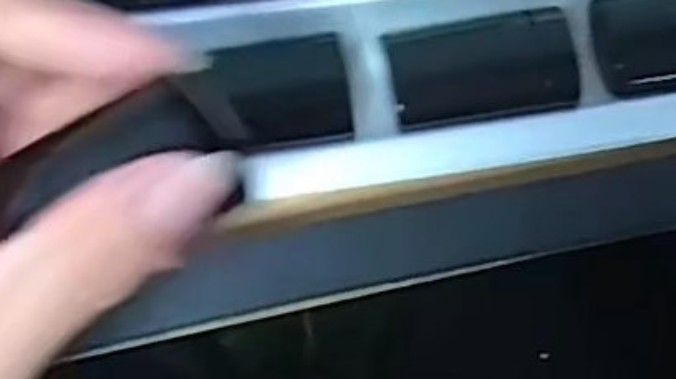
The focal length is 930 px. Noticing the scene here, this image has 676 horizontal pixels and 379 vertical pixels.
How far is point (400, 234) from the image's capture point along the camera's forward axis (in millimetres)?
283

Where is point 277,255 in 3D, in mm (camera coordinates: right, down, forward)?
(-18, 19, 275)

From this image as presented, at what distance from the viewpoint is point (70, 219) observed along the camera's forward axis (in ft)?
0.573

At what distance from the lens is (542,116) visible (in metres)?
0.288

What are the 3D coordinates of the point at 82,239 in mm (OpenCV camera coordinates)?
(-48, 9, 176)

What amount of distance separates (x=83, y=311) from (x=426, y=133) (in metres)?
0.138

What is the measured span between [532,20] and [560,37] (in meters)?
0.010

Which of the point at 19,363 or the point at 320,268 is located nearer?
the point at 19,363

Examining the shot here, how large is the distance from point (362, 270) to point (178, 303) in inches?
2.23

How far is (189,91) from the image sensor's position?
280mm

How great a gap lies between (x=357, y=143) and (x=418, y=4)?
4.9cm

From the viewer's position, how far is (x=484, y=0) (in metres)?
0.292

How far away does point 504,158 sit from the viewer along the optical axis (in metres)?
0.286

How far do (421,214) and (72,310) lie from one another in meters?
0.131

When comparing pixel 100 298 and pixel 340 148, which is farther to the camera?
pixel 340 148

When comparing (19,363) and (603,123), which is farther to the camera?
(603,123)

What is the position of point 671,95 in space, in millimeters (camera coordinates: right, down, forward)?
(107, -30, 292)

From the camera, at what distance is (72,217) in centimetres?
17.5

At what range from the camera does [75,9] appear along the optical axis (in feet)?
0.645

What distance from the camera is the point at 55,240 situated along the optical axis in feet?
0.570

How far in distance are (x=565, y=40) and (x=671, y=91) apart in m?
0.039
